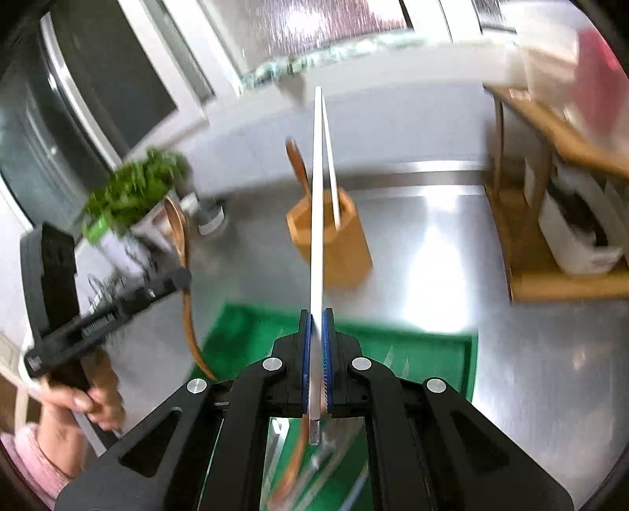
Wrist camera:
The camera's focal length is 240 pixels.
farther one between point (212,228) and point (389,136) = point (212,228)
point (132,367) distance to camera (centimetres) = 36.5
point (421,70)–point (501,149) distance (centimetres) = 16.1
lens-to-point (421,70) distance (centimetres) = 24.4
